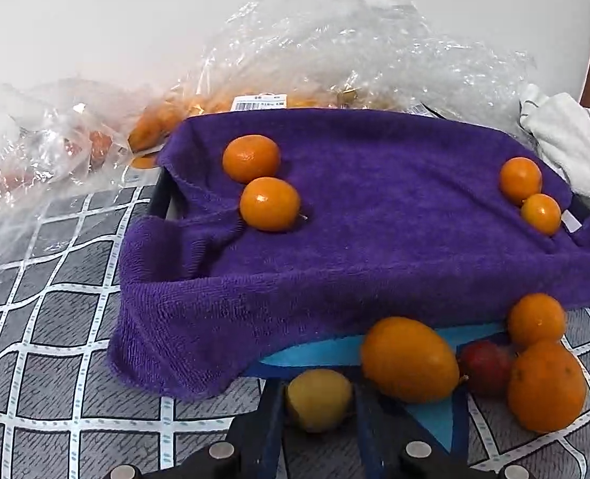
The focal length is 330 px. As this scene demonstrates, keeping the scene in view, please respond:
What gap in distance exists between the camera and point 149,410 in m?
0.108

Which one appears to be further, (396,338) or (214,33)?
(214,33)

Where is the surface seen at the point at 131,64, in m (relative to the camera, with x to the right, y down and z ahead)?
(-0.213, -0.240, 0.349)

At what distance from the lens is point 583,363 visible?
0.402ft

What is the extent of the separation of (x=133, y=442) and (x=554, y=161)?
461 mm

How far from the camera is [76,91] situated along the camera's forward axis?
24.9cm

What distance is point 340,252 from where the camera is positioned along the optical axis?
0.178 meters

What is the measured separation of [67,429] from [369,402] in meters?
0.124

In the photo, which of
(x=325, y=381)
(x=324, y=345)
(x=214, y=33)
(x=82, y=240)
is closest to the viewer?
(x=325, y=381)

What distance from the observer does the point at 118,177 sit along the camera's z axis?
24.5cm

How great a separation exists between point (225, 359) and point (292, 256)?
0.072 m

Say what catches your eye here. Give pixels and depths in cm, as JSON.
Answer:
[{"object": "egg-shaped orange fruit", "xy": [409, 360], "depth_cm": 10.4}, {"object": "small red fruit", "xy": [487, 375], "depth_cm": 10.9}, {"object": "round orange", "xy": [546, 385], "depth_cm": 9.1}, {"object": "purple towel", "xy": [377, 233], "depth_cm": 19.3}]

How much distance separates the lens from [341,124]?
0.284 meters

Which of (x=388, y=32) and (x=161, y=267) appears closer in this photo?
(x=161, y=267)

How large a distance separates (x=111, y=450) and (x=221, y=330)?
0.067 metres

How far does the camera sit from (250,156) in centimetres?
22.1

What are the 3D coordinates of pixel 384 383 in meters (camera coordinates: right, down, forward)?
(0.032, 0.051, 0.106)

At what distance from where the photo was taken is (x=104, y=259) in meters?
0.175
